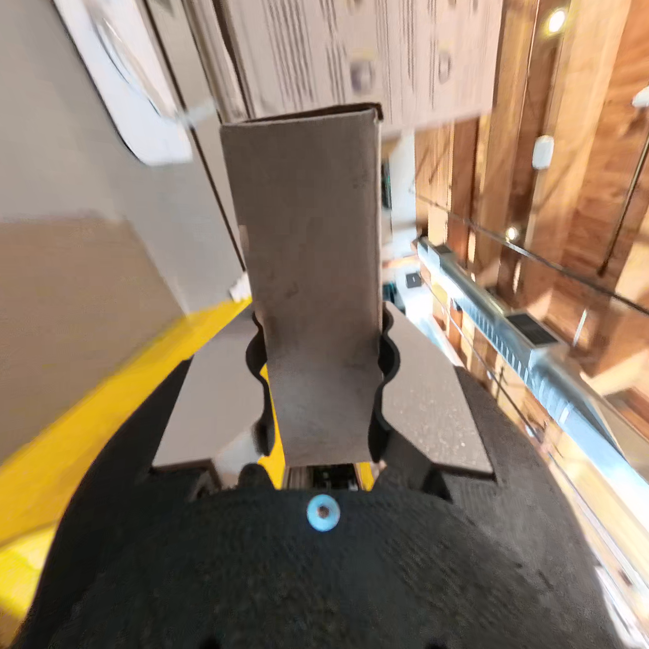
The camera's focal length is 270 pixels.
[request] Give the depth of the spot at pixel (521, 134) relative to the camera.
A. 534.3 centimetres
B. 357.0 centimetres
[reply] B. 357.0 centimetres
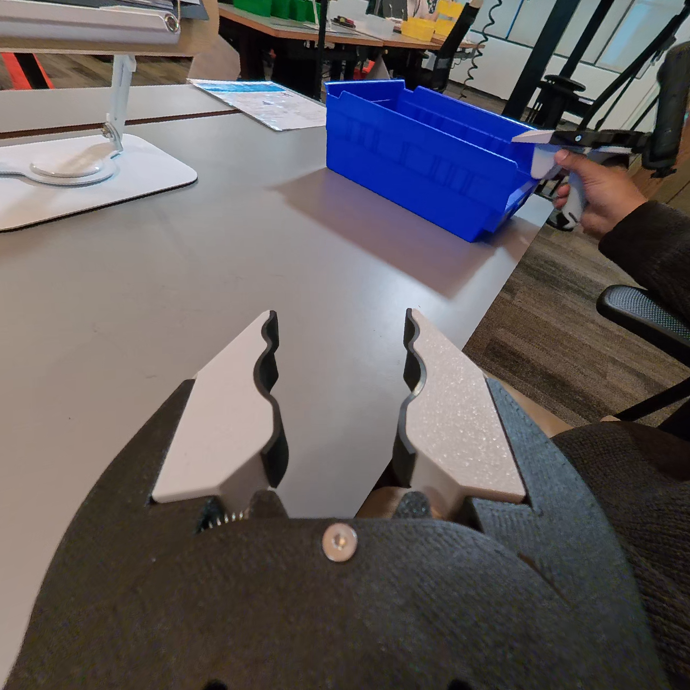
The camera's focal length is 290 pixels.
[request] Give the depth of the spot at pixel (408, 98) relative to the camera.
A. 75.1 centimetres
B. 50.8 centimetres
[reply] B. 50.8 centimetres
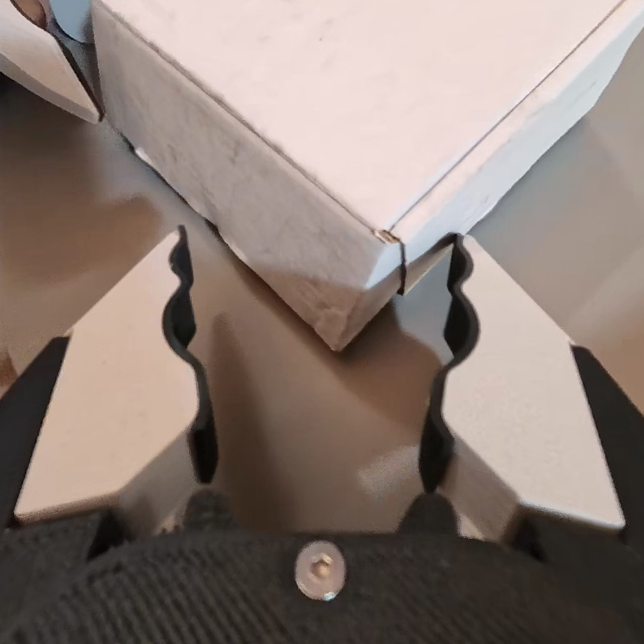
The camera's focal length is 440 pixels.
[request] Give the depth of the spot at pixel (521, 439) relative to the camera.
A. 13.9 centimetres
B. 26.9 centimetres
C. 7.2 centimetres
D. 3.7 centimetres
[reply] C. 7.2 centimetres
